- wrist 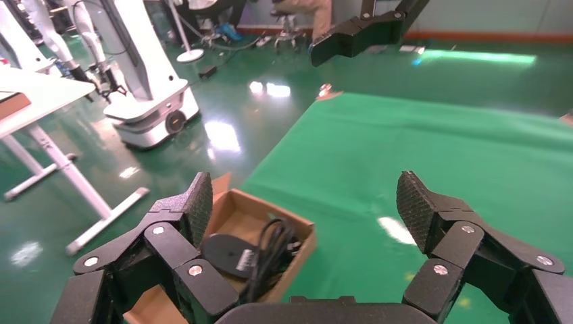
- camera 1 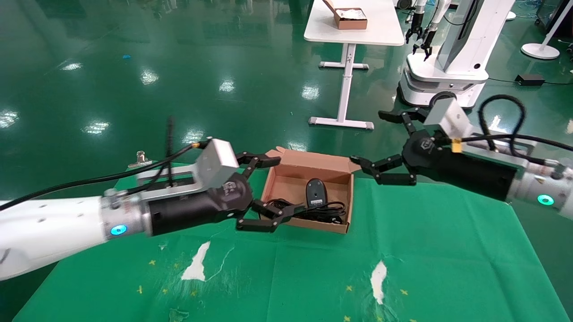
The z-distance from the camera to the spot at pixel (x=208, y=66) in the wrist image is 3.31m.
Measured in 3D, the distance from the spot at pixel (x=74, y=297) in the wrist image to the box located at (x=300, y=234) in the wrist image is 0.41m.
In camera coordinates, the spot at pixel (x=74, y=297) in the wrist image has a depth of 0.08m.
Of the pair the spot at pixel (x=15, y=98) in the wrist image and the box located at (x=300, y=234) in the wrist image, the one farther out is the spot at pixel (x=15, y=98) in the wrist image.
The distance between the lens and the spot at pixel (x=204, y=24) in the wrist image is 3.91m.
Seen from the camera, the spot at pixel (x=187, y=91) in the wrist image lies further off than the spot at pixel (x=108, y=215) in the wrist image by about 0.66m.
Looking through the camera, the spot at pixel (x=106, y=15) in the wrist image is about 1.66m away.
